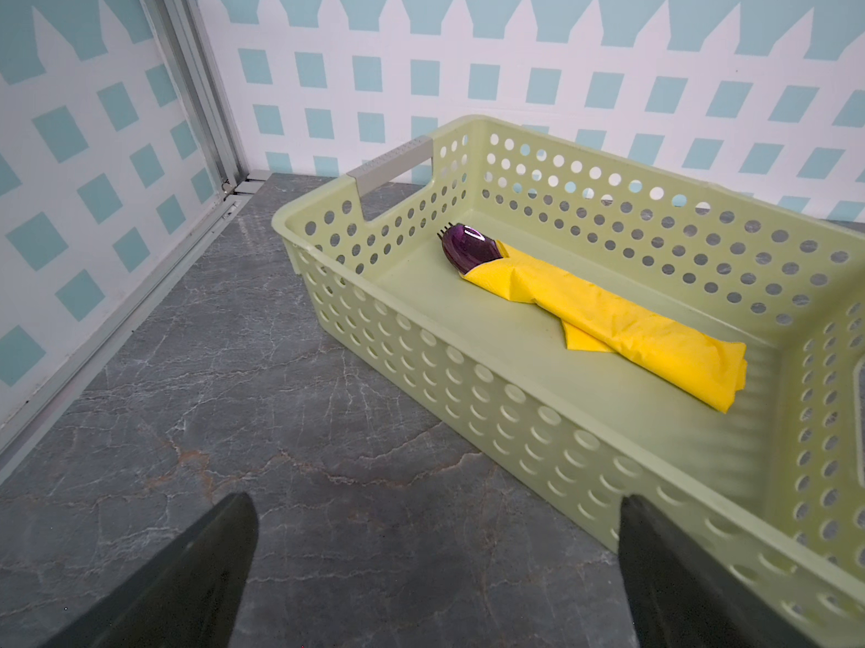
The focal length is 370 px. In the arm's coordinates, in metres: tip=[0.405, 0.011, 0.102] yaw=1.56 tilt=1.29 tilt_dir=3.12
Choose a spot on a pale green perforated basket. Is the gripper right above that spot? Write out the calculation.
Pale green perforated basket: at (774, 280)
Spot straight below the gripper: (424, 606)
Gap right in the picture ≈ 0.218 m
Gap up in the picture ≈ 0.145 m
Picture right, in the arm's axes = (cos(yaw), sin(yaw)) = (cos(1.56), sin(1.56)) = (0.011, 1.000)
Picture up, in the arm's axes = (-sin(yaw), cos(yaw)) = (-1.000, 0.011)
Move = gap right × picture right + gap up × picture up = 0.218 × (0.011, 1.000) + 0.145 × (-1.000, 0.011) = (-0.143, 0.220) m
New position = tip + move = (0.405, 0.011) + (-0.143, 0.220) = (0.262, 0.231) m
Distance to move = √((-0.143)² + 0.220²) = 0.262 m
Lined up (within 0.02 m)? 0.262 ≥ 0.02, so no
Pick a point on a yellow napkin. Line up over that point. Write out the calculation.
Yellow napkin: at (700, 362)
Spot straight below the gripper: (424, 606)
Gap right in the picture ≈ 0.165 m
Gap up in the picture ≈ 0.106 m
Picture right, in the arm's axes = (cos(yaw), sin(yaw)) = (cos(1.56), sin(1.56)) = (0.011, 1.000)
Picture up, in the arm's axes = (-sin(yaw), cos(yaw)) = (-1.000, 0.011)
Move = gap right × picture right + gap up × picture up = 0.165 × (0.011, 1.000) + 0.106 × (-1.000, 0.011) = (-0.104, 0.166) m
New position = tip + move = (0.405, 0.011) + (-0.104, 0.166) = (0.301, 0.177) m
Distance to move = √((-0.104)² + 0.166²) = 0.196 m
Lined up before moving (within 0.02 m)? 0.196 ≥ 0.02, so no
